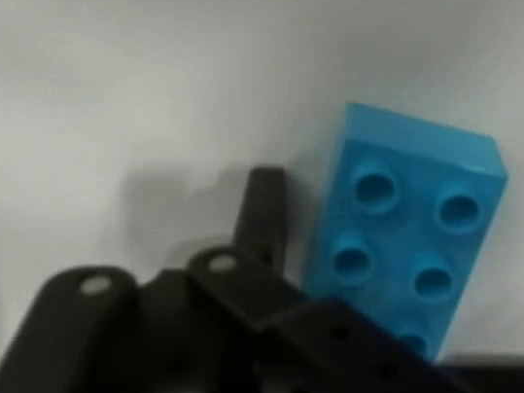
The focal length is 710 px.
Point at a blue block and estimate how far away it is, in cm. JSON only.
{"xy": [414, 227], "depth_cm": 12.9}
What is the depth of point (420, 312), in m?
0.14
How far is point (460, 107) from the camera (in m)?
0.14
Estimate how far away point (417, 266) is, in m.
0.13
